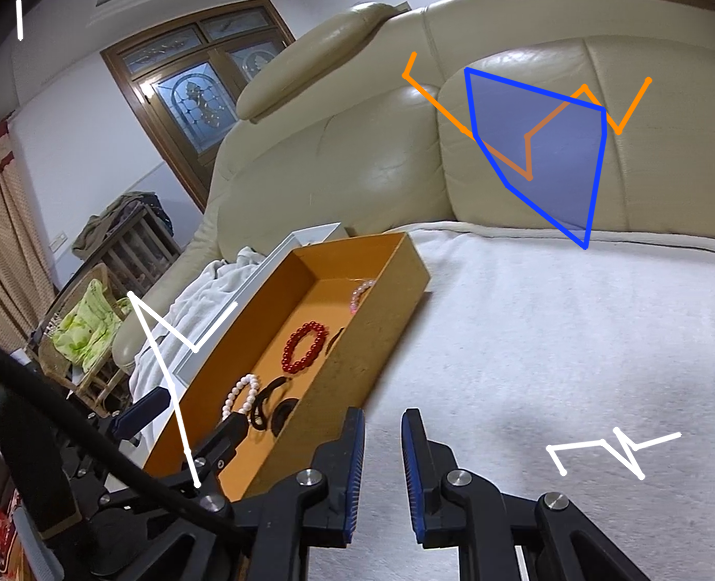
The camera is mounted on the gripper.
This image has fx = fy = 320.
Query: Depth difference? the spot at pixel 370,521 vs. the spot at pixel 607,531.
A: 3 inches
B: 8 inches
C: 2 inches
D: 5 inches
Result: A: 3 inches
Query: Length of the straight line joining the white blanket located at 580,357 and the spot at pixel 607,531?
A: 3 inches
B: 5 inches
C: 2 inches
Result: B: 5 inches
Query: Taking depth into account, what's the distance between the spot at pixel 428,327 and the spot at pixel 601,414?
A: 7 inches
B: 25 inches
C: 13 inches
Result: A: 7 inches
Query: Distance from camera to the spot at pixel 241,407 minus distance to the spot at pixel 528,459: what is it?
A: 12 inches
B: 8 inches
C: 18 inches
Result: B: 8 inches
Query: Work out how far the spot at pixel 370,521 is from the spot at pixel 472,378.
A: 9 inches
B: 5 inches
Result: B: 5 inches
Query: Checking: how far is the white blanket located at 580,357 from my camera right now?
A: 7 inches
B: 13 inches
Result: A: 7 inches
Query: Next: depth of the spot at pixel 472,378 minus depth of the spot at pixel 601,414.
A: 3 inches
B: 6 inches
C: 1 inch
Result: A: 3 inches
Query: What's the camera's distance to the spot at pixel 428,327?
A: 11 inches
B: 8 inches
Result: A: 11 inches
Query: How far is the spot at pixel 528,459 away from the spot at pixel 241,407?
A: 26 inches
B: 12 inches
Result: B: 12 inches
